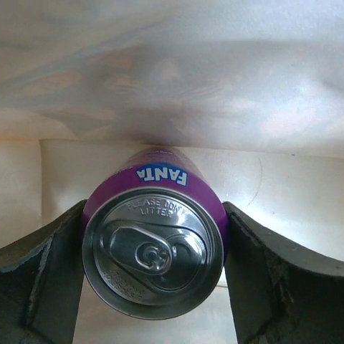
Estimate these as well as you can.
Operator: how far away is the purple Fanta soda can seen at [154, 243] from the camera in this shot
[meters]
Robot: The depth is 0.103 meters.
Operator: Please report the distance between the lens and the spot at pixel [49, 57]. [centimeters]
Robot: Roughly 19.8 centimeters from the viewpoint.
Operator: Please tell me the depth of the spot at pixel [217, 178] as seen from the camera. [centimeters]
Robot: The spot at pixel [217, 178] sits about 21.3 centimeters away.
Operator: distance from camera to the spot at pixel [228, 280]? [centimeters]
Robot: I'd estimate 12.4 centimeters.
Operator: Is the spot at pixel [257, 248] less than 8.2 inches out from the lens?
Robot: Yes.
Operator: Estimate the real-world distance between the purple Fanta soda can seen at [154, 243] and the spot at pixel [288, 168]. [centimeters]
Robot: I'd say 14.6 centimeters.
